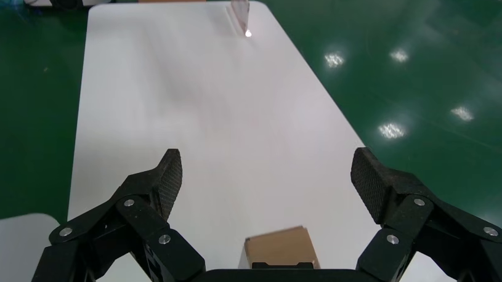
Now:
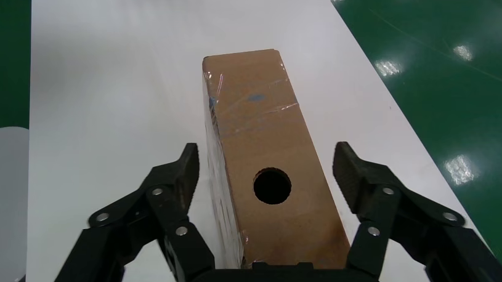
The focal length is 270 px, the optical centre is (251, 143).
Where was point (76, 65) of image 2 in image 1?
[113, 172]
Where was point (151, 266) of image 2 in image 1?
out of view
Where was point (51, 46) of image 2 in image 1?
[91, 155]
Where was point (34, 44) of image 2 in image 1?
[77, 154]
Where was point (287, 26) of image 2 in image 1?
[296, 122]
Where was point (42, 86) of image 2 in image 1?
[84, 194]
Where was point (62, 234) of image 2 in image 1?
out of view
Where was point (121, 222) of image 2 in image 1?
on the gripper
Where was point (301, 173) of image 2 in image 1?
out of view
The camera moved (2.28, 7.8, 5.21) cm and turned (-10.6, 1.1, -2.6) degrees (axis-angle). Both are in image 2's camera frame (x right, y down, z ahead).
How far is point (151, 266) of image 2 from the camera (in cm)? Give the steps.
Match in image 1: out of view, so can't triangulate
Estimated depth ≈ 31.9 cm
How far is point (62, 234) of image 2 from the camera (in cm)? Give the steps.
Match in image 1: out of view, so can't triangulate
Estimated depth ≈ 32.4 cm
